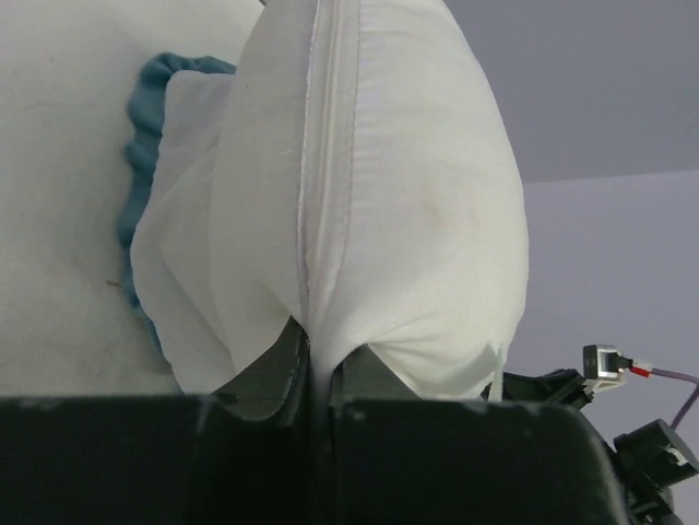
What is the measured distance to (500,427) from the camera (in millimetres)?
32

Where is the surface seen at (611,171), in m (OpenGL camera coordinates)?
(0.529, 0.193, -0.853)

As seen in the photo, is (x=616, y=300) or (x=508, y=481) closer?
(x=508, y=481)

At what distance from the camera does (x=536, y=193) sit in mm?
947

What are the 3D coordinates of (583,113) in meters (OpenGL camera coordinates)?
(0.379, 0.247, -0.682)

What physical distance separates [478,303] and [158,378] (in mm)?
357

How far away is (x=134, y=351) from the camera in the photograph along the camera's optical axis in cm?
38.3

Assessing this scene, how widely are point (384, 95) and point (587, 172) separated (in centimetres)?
88.9

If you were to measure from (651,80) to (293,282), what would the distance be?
0.69 meters

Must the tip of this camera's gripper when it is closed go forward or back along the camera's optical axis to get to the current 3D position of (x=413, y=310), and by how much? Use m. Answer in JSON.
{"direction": "back", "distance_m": 0.031}

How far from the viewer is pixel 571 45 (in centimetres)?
54.2

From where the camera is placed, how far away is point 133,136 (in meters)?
0.38

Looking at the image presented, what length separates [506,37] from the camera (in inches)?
21.48

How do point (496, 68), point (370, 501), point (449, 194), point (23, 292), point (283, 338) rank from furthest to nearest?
point (496, 68)
point (23, 292)
point (449, 194)
point (283, 338)
point (370, 501)

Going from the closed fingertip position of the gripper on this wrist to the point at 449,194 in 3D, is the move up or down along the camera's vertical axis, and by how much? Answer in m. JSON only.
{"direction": "up", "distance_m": 0.040}

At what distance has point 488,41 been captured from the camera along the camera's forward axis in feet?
1.83

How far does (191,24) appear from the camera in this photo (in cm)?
41.9

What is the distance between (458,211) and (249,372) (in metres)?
0.08

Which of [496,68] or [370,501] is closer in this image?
[370,501]

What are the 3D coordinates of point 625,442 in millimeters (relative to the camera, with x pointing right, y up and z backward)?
(289, -182, -442)

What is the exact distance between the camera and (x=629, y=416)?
30.24 inches

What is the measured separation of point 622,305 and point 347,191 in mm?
871

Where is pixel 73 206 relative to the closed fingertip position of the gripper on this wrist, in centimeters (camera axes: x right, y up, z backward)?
(-21.2, 6.6, -18.8)

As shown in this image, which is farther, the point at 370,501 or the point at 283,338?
the point at 283,338

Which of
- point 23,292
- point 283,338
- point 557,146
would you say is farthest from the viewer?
point 557,146

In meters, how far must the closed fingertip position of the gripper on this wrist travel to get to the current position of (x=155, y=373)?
0.32

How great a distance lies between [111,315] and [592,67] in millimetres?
652
